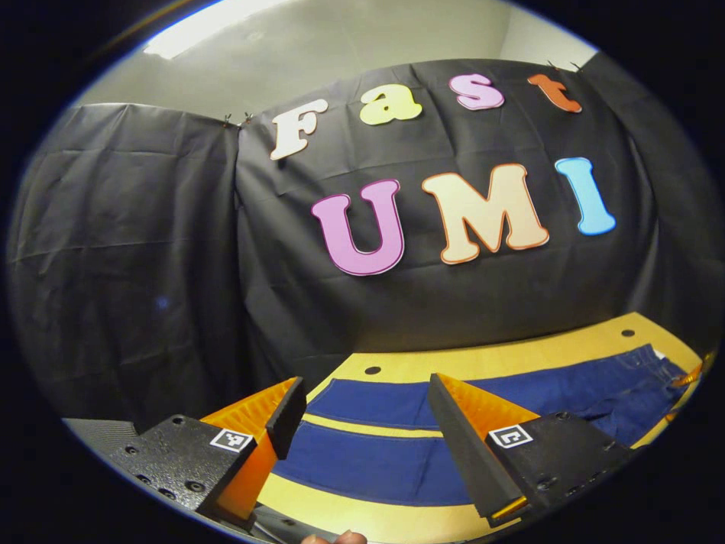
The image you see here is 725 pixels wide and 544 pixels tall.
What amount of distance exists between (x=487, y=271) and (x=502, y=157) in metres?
0.399

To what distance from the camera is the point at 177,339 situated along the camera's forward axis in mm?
613

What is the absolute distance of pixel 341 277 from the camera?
83.5 centimetres

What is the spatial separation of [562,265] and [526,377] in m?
0.399

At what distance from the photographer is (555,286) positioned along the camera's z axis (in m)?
0.582

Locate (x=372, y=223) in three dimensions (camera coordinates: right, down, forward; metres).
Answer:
(0.031, -0.172, 0.749)

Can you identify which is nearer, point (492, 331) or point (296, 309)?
point (492, 331)

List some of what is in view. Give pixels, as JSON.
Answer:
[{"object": "black cloth wall", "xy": [129, 256]}]

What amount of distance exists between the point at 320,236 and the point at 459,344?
2.078ft

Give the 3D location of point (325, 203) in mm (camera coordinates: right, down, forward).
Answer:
(-122, -258, 778)

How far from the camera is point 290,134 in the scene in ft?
2.545

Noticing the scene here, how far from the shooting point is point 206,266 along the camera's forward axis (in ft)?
2.565

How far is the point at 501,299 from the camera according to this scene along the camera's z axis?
65.8cm

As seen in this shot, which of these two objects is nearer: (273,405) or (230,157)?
(273,405)

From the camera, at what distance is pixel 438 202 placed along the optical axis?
26.04 inches

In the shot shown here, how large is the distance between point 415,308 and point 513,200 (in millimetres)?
492

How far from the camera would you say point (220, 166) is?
0.844 meters

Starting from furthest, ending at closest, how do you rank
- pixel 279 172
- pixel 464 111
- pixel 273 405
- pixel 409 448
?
pixel 279 172, pixel 464 111, pixel 409 448, pixel 273 405
